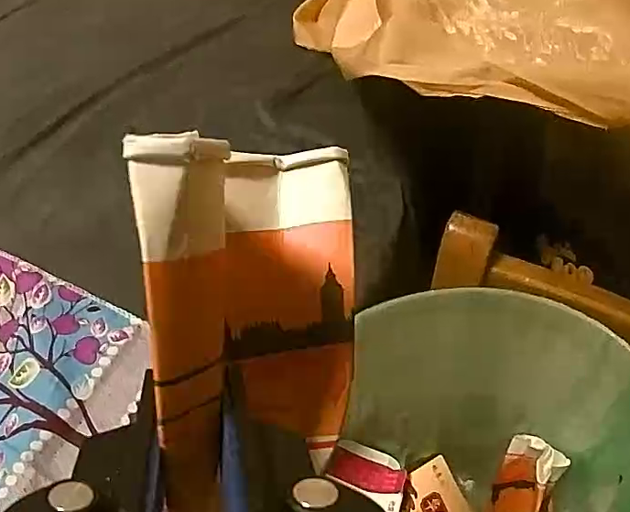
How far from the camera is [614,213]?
20.78 inches

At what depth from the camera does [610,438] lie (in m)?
0.28

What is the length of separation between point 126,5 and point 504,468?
779mm

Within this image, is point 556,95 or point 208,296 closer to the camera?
point 208,296

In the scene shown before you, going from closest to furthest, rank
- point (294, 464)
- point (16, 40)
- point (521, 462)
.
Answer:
point (294, 464), point (521, 462), point (16, 40)

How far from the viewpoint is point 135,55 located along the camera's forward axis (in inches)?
24.98

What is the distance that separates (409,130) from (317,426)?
0.40m

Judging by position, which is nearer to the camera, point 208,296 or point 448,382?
point 208,296

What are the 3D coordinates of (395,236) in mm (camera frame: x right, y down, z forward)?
(63, -15, 439)

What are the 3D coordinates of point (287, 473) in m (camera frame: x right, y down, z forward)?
(-0.003, 0.035, 0.086)

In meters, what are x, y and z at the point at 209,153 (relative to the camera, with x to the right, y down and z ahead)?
(-0.017, -0.017, 0.089)

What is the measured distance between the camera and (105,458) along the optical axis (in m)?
0.09

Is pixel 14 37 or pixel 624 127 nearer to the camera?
pixel 624 127

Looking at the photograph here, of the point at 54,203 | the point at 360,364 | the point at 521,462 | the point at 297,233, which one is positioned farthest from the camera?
the point at 54,203

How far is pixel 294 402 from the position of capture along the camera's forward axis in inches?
5.23

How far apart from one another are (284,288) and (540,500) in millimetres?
288

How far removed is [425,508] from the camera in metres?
0.34

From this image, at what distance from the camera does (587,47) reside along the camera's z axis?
381 millimetres

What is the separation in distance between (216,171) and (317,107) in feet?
1.47

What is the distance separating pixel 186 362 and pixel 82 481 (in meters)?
0.03

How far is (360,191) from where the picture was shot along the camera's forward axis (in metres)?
0.46

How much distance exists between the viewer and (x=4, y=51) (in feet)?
2.29

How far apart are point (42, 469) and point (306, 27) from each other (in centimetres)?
52.5
